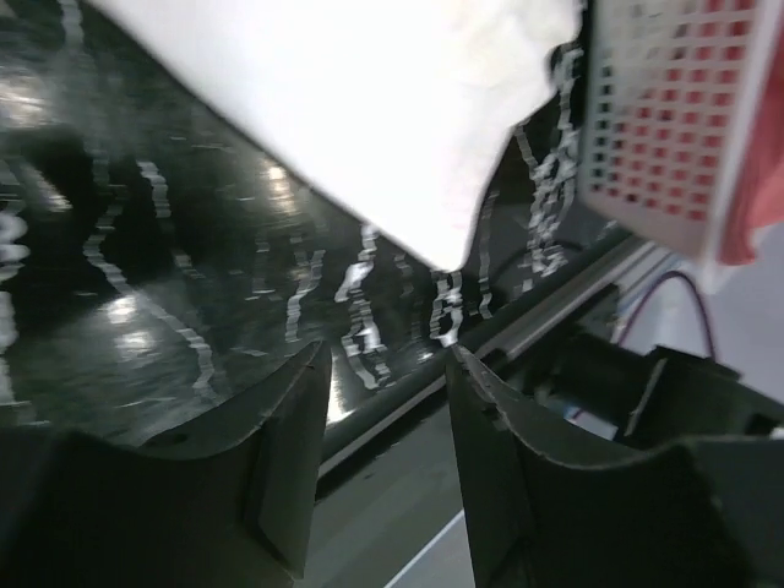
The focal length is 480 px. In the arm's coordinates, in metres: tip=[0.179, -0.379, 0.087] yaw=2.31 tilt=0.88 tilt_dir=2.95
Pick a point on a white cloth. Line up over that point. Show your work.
White cloth: at (390, 101)
Spot straight below the gripper: (262, 294)
Error right in the picture: about 0.061 m
Error up in the picture: about 0.076 m
Picture right, in the arm's axes = (cos(yaw), sin(yaw)) = (cos(2.31), sin(2.31)) = (-0.674, 0.739)
Picture up, in the arm's axes = (-sin(yaw), cos(yaw)) = (-0.739, -0.674)
Move = error right * picture right + error up * picture up = 0.061 * (-0.674, 0.739) + 0.076 * (-0.739, -0.674) = (-0.097, -0.006) m
New position = tip + move = (0.179, -0.379) + (-0.097, -0.006) = (0.082, -0.385) m
Distance to move = sqrt((-0.097)^2 + (-0.006)^2) = 0.097 m
Lined up before the move (within 0.02 m)? 0.097 >= 0.02, so no
